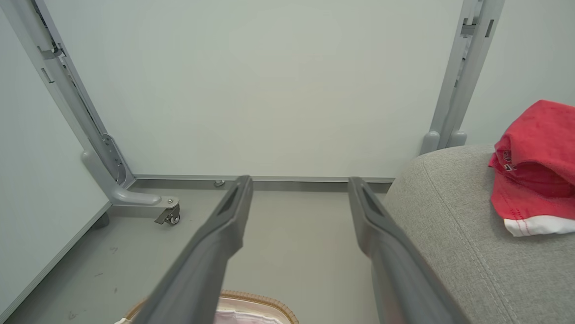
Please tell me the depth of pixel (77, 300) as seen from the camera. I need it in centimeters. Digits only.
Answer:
56.4
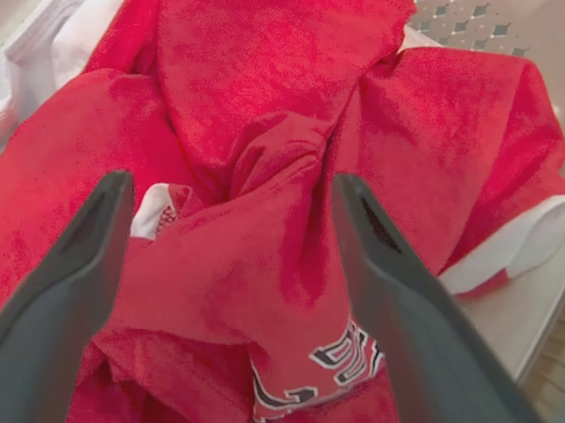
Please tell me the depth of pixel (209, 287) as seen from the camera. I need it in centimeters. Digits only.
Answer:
14.8
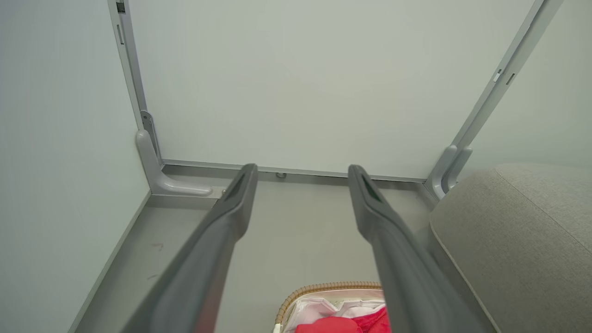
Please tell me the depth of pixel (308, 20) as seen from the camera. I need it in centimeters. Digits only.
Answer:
51.0
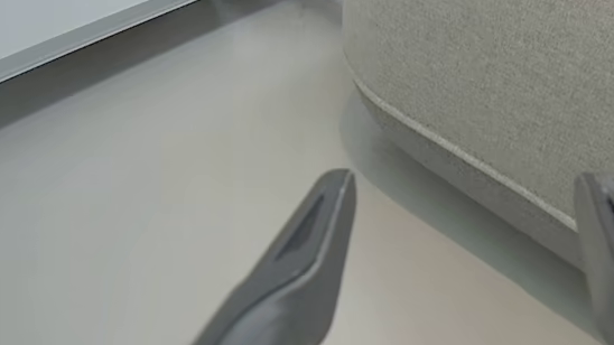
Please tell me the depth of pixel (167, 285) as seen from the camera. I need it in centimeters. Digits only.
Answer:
46.4
